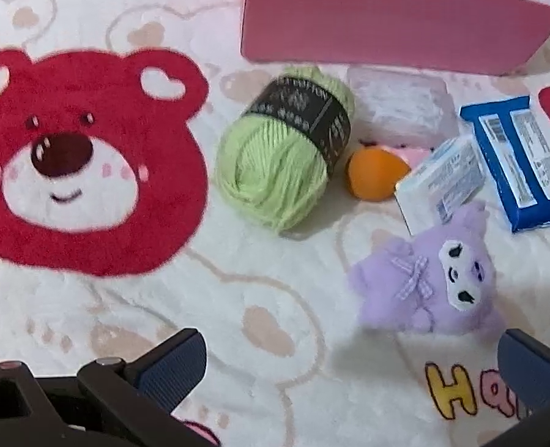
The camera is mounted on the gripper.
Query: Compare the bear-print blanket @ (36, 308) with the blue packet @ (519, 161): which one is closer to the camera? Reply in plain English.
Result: In the comparison between the bear-print blanket @ (36, 308) and the blue packet @ (519, 161), the closer to the camera is the bear-print blanket.
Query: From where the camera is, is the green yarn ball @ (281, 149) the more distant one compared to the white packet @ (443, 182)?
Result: no
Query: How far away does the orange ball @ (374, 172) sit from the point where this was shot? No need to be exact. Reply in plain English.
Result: Relative to the camera, the orange ball @ (374, 172) sits at a depth of 34 centimeters.
